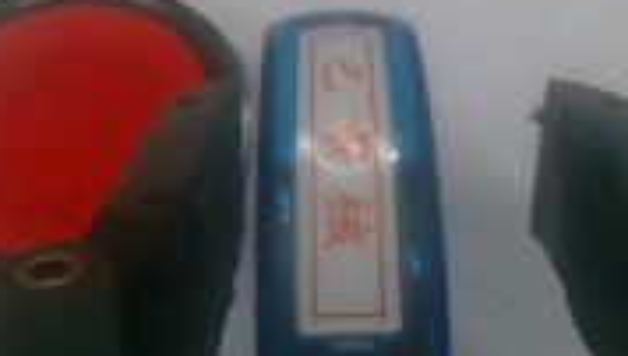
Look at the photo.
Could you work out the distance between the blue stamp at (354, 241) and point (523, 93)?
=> Approx. 8.7 centimetres
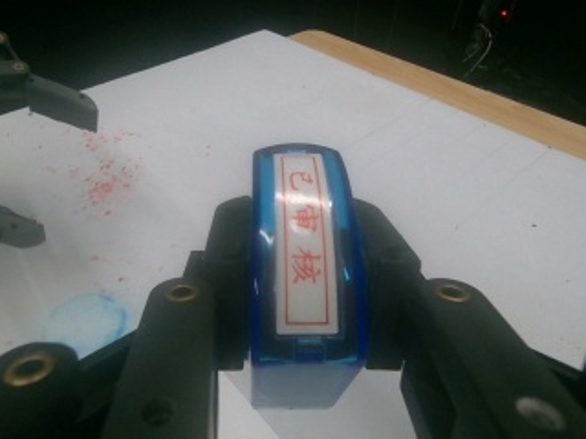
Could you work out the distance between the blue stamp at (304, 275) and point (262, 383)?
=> Approx. 2.6 centimetres
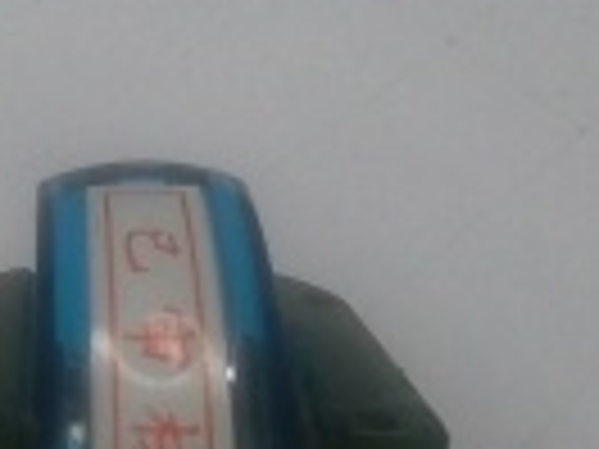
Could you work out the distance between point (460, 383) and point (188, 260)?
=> Approx. 7.7 centimetres
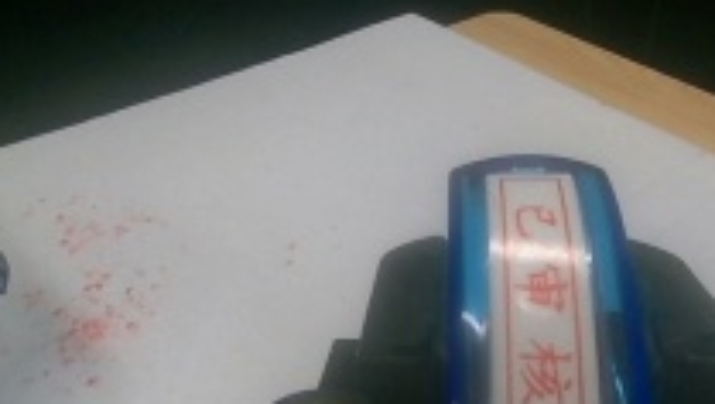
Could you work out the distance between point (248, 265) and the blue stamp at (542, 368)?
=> Approx. 29.2 centimetres
